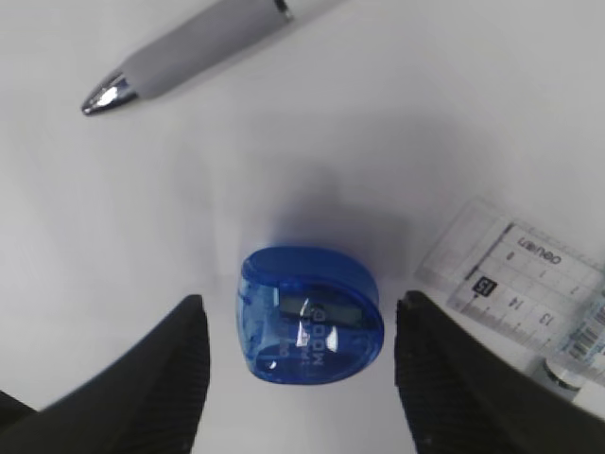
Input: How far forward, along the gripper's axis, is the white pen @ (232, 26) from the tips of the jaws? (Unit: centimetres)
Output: 1.0 cm
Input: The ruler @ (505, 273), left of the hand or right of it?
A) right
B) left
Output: A
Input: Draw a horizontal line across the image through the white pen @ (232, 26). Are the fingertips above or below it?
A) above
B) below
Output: B
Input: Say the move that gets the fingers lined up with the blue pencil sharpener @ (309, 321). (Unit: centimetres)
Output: right 0.2 cm, down 0.4 cm
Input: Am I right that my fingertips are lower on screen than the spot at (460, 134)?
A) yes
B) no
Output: A
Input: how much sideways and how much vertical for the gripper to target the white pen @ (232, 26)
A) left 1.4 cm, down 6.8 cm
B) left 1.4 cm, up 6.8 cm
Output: B
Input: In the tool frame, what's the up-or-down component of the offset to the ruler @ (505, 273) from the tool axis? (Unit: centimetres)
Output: up 0.9 cm
